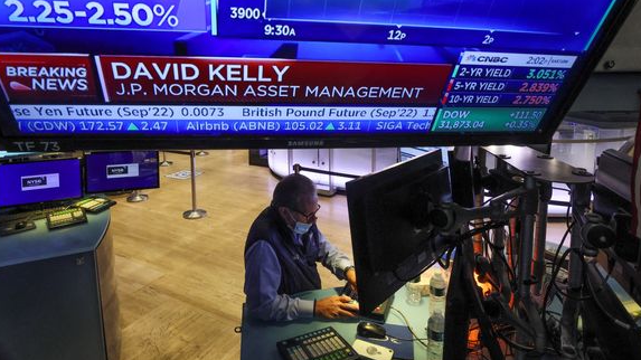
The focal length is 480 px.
Q1. Which is closer to the camera if you compare the plastic water bottle @ (435, 339) and the small flat monitor @ (395, 224)? Tell me briefly.
A1. Should be the small flat monitor.

